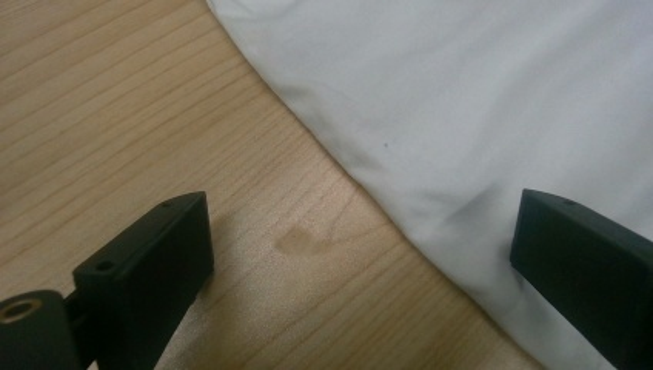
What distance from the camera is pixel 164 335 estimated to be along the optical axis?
68mm

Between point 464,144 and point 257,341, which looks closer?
point 257,341

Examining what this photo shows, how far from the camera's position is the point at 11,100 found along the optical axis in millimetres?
118

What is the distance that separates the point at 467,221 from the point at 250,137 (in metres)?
0.08

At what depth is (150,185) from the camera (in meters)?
0.11

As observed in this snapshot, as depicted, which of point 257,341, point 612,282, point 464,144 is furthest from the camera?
point 464,144

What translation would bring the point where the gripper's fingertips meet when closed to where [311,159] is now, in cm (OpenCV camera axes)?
(-1.5, -1.6, 0.1)

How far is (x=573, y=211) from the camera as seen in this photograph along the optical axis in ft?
0.24

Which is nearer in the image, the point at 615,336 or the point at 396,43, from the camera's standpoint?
the point at 615,336

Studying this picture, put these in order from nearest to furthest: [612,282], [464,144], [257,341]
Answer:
[612,282] → [257,341] → [464,144]

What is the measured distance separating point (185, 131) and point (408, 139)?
0.08 metres

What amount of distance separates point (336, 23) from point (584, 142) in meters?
0.10

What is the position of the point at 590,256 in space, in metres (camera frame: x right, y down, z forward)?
(0.054, 0.015, 0.068)

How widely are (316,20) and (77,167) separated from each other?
10.1cm

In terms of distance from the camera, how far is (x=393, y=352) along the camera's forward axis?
9.4cm

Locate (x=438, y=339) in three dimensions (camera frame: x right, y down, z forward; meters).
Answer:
(0.032, 0.045, 0.096)

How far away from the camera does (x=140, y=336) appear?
0.06 meters

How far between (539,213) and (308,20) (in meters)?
0.11

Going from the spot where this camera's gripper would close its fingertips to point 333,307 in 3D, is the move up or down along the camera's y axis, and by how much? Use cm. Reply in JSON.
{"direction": "down", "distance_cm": 2.8}

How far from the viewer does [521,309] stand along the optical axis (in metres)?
0.10

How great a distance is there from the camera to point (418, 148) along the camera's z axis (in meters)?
0.11

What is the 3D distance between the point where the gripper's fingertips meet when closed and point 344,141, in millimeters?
23

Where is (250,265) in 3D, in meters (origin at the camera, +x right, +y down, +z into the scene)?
(-0.023, 0.024, 0.101)

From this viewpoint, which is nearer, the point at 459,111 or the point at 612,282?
the point at 612,282

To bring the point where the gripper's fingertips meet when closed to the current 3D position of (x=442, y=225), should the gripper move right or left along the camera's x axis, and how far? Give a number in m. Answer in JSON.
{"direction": "right", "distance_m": 0.027}

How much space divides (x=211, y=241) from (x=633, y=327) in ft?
0.33

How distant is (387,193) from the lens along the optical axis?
10.9 centimetres
